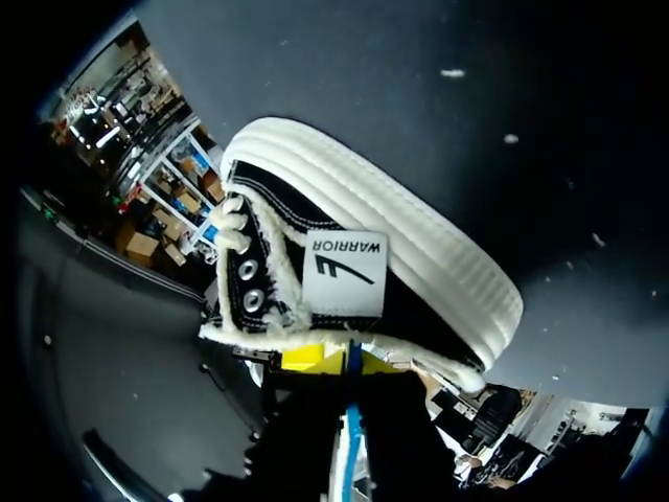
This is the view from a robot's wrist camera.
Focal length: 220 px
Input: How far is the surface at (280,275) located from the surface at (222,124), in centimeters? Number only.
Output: 26.2
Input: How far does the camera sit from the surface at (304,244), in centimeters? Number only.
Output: 10.3
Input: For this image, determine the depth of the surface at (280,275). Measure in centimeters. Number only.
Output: 10.1
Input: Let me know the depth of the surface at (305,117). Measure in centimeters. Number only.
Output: 9.9
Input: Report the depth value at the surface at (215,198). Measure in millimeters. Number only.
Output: 2401
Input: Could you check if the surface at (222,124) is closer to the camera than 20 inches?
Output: yep
